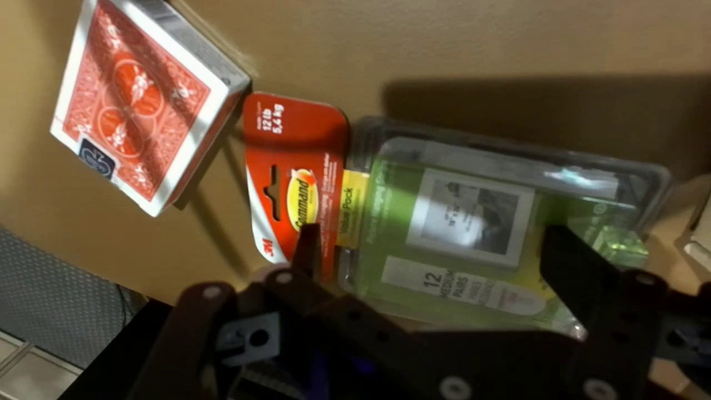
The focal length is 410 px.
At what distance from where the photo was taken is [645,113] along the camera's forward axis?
14.6 cm

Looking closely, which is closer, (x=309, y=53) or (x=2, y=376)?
(x=309, y=53)

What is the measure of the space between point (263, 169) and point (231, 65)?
5.0cm

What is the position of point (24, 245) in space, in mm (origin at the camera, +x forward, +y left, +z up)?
(1283, 1047, -142)

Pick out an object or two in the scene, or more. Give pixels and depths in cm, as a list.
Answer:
- packet [467,216]: 16.5 cm
- sofa [317,50]: 16.6 cm
- card box [136,105]: 18.0 cm

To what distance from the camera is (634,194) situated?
0.158 metres

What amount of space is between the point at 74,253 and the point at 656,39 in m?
0.431

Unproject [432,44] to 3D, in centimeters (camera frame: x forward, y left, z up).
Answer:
(15.3, -2.8, 5.9)

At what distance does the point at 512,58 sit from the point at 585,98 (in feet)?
0.099

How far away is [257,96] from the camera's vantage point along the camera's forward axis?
0.590 ft

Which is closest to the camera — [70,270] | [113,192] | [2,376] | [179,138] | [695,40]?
[695,40]

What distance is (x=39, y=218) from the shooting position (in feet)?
1.151

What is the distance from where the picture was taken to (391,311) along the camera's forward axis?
0.644 feet

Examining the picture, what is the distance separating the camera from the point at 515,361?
87mm

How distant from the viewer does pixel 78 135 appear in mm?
201

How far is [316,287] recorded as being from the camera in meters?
0.111

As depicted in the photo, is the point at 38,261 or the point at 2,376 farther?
the point at 2,376

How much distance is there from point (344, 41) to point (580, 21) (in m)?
0.084
